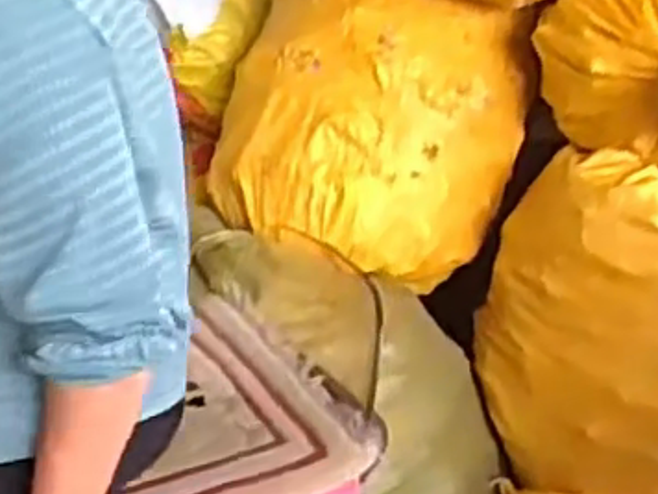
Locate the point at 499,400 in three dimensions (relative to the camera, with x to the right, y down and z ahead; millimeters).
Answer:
(289, 259, 1785)

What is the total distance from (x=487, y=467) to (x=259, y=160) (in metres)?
0.618

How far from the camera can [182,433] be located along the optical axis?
3.730 feet

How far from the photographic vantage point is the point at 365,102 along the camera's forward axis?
1.723 meters

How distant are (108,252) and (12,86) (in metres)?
0.145

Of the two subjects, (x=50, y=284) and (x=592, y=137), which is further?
(x=592, y=137)

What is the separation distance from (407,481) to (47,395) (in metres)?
0.816

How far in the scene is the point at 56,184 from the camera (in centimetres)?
86.4

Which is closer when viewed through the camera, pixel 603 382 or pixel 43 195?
pixel 43 195

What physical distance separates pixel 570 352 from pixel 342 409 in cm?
62.1

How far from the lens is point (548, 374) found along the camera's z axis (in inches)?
66.76

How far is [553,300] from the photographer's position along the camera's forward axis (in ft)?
5.422

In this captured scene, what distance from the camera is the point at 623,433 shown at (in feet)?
5.235

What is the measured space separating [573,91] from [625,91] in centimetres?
11.2

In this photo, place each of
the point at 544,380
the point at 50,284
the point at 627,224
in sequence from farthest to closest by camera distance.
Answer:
1. the point at 544,380
2. the point at 627,224
3. the point at 50,284

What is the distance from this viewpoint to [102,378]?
88.6 cm

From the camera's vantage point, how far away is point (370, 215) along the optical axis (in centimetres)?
175.4

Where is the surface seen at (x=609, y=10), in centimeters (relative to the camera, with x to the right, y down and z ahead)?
(41.5, -35.1, 158.1)

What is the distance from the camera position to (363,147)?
1742 millimetres

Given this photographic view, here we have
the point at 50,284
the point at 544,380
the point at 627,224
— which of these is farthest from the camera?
the point at 544,380

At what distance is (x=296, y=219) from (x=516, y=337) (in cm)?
40.9

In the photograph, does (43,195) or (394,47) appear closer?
(43,195)

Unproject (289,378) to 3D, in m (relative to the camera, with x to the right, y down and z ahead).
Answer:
(-0.045, 0.148, 1.212)
